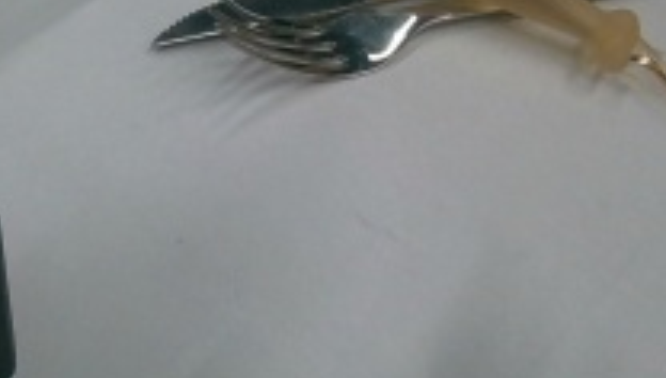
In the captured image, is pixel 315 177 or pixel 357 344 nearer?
pixel 357 344

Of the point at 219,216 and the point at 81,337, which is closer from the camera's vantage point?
the point at 81,337

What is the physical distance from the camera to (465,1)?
8.39 inches

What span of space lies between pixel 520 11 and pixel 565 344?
0.103 metres

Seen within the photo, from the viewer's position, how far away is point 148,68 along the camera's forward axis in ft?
0.592

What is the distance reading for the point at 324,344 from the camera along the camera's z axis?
0.462 ft

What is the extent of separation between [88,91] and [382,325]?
0.306ft

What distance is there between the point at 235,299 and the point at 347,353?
1.00 inches

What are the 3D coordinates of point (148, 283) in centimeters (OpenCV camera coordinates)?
(-3.8, 2.0, 14.2)

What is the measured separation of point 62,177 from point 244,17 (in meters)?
0.069

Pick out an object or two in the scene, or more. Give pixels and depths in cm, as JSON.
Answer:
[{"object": "table knife", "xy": [276, 1], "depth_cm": 20.0}]

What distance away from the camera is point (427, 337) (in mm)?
146

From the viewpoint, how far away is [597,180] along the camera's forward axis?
18.3cm

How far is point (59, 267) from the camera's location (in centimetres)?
14.0

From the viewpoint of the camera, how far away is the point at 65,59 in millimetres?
178

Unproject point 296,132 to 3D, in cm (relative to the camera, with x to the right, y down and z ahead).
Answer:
(-1.0, -1.4, 17.5)

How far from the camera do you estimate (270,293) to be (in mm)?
146

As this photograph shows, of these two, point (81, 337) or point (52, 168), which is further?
point (52, 168)
